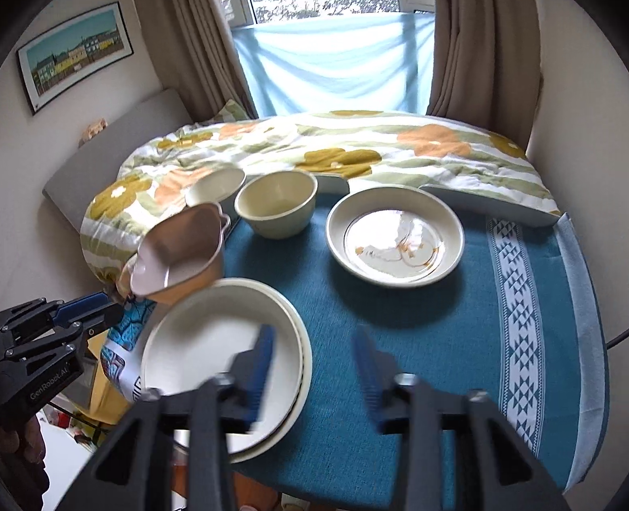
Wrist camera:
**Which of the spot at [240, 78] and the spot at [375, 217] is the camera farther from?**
The spot at [240, 78].

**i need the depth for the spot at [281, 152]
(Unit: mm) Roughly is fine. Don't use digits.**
Nine hundred fourteen millimetres.

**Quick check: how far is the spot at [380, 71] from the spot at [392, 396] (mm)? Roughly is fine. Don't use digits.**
One thousand five hundred fifty-one millimetres.

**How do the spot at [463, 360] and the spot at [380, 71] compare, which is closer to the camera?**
The spot at [463, 360].

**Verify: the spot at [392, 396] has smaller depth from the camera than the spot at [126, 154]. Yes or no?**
Yes.

